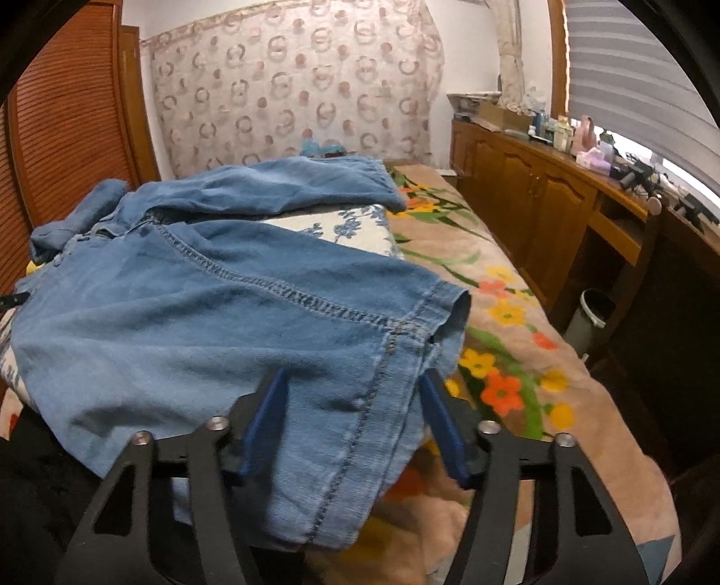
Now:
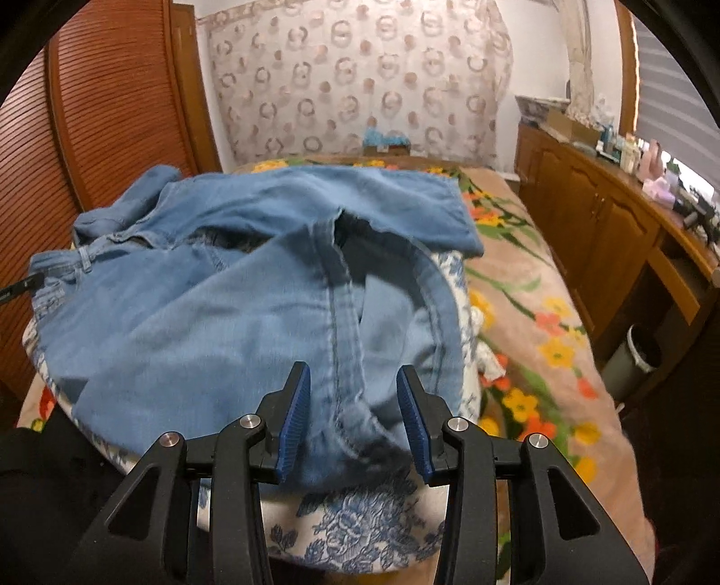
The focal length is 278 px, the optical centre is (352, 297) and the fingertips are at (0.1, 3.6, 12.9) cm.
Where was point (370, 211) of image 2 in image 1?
[300, 184]
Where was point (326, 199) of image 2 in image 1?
[261, 181]
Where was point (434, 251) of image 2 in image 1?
[357, 204]
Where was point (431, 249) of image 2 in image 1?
[352, 204]
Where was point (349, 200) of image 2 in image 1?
[282, 180]
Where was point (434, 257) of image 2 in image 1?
[357, 209]
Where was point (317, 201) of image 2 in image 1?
[254, 183]
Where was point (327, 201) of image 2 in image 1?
[262, 182]
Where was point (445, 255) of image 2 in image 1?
[367, 206]
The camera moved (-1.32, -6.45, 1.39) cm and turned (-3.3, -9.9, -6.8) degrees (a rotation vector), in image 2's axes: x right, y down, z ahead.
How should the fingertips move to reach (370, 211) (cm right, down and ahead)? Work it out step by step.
Same point in image 1: (300, 184)
Lens distortion: too large to triangulate
Estimated depth ≈ 29.9 cm
Right of the camera ≈ 2.0 cm
Down from the camera ≈ -9.6 cm
Offset = (right, down, depth) - fingertips = (2.0, -9.6, 29.9) - (0.1, 3.6, 12.9) = (1.9, -13.2, 17.0) cm
Between the fingers? no
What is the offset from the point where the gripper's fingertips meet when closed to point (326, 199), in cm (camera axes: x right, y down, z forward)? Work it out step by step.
Same point in image 1: (261, 181)
Lens distortion: too large to triangulate
Estimated depth ≈ 30.0 cm
Right of the camera ≈ -3.0 cm
Down from the camera ≈ -11.2 cm
Offset = (right, down, depth) - fingertips = (-3.0, -11.2, 30.0) - (0.1, 3.6, 12.9) = (-3.1, -14.8, 17.1) cm
Between the fingers? no
